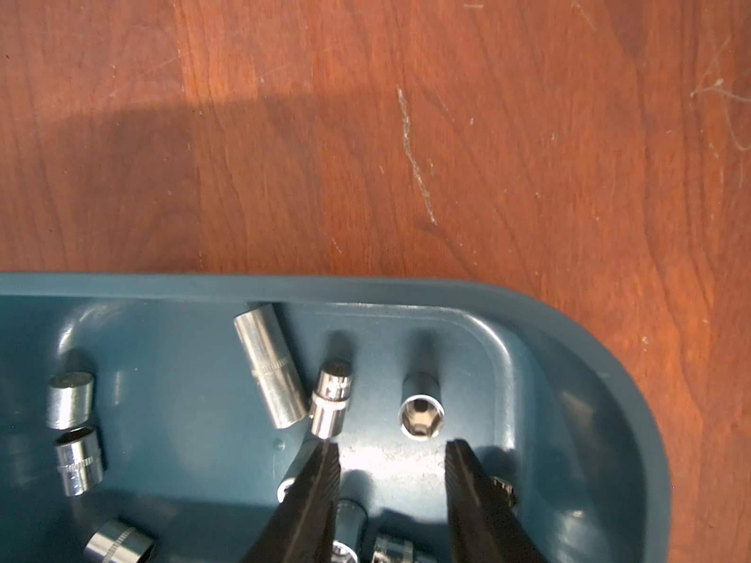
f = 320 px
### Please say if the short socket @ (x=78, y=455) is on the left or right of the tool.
Left

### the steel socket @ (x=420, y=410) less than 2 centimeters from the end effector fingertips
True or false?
False

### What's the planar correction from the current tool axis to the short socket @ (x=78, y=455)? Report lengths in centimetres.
15.3 centimeters to the left and 5.0 centimeters down

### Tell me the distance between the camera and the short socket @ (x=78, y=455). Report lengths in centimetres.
15.2 centimeters

